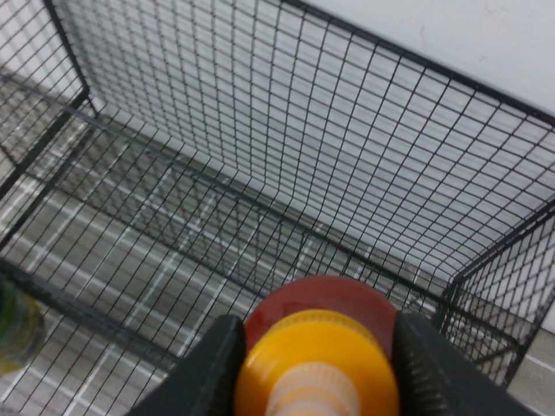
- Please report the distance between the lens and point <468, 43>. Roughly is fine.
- 23 centimeters
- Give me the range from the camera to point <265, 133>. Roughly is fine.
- 39 centimeters
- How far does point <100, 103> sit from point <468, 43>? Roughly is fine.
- 37 centimeters
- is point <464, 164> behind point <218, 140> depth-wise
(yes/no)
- no
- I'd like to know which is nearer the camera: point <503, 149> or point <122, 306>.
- point <503, 149>
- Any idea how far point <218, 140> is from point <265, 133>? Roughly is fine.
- 8 centimeters
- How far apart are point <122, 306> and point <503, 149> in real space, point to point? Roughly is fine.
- 33 centimeters
